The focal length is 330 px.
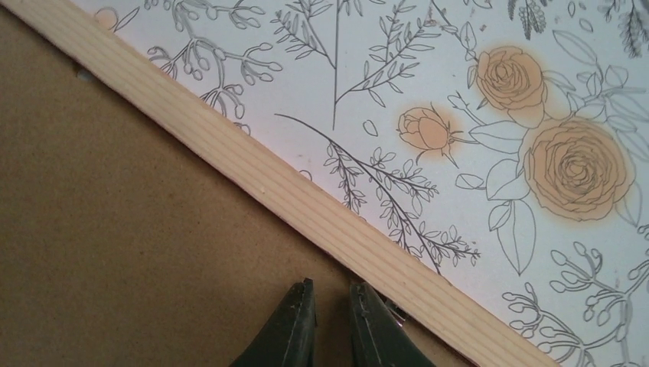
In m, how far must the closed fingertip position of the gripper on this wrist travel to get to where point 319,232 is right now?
0.020

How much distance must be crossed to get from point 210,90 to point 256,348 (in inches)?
3.78

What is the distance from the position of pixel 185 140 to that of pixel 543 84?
132 millimetres

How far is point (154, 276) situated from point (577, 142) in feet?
0.506

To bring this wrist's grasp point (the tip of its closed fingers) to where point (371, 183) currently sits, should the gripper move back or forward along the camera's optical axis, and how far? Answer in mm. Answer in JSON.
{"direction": "forward", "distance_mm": 23}

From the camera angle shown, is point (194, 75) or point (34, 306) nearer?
point (34, 306)

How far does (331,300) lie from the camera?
0.102 metres

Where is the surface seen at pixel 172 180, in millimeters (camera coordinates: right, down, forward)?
(-49, -1, 106)

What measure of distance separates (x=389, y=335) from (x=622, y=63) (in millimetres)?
145

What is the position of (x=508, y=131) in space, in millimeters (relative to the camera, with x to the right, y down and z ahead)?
(68, -19, 122)

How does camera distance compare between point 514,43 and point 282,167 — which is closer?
point 282,167

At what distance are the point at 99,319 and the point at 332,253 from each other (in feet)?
0.240

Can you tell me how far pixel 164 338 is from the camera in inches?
3.89

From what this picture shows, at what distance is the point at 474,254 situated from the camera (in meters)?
0.114

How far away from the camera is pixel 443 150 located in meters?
0.121

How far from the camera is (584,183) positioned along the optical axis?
0.392 feet

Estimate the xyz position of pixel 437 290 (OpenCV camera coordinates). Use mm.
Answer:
(33, 32, 98)

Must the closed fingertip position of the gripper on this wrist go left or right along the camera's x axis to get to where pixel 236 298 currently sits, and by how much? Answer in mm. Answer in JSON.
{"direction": "left", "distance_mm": 29}

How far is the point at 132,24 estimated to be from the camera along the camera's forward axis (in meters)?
0.128

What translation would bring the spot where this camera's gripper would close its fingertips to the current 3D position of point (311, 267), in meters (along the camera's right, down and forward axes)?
(-0.006, -0.008, 0.008)

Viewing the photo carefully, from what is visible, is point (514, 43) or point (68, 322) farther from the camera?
point (514, 43)

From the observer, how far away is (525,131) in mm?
122

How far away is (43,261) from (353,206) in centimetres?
9.9

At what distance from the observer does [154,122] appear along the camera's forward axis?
0.358 feet

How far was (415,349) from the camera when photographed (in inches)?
2.23
